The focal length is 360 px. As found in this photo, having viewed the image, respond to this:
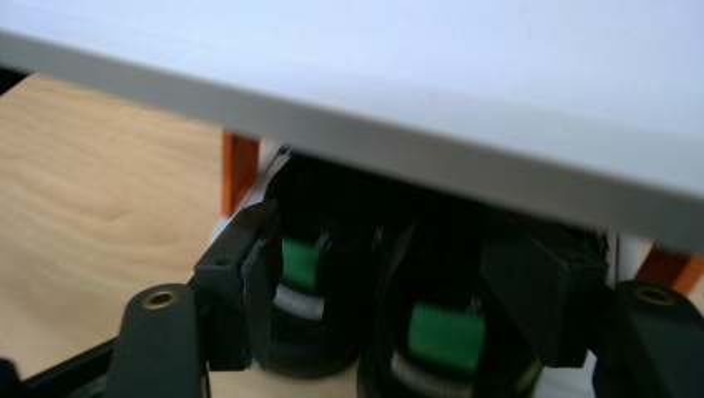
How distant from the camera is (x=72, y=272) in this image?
23.7cm

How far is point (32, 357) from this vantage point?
8.26 inches

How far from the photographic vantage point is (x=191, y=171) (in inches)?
10.80

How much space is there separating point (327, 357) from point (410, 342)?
6.2 centimetres

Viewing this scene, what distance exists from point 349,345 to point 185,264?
0.407 ft

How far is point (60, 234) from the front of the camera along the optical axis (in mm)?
255

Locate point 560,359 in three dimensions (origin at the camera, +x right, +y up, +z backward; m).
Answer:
(0.041, -0.031, -0.070)

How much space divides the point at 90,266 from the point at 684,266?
326 mm

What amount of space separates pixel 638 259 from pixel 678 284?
48 mm

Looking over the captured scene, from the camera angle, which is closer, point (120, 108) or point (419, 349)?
point (419, 349)

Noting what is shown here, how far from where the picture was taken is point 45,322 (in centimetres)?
22.0

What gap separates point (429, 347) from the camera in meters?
0.129

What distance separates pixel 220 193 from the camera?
0.261 meters

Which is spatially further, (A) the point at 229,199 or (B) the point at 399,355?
(A) the point at 229,199

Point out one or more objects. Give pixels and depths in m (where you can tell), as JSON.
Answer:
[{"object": "white shelf", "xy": [464, 75]}, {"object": "shoes", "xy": [366, 315], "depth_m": 0.176}]

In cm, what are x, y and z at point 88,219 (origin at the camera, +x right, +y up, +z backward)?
(-19.0, -1.5, -25.9)

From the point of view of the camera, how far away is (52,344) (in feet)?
0.698

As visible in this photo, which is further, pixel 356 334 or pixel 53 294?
pixel 53 294
